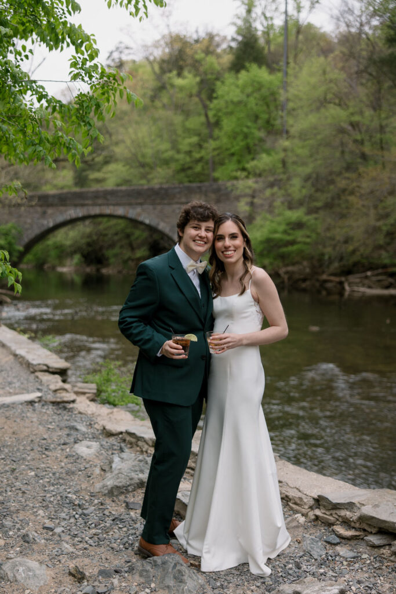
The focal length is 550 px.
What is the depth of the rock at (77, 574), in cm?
274.2
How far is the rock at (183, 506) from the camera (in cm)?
346.3
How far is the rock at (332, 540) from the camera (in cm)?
319.5
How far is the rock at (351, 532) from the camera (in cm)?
321.3
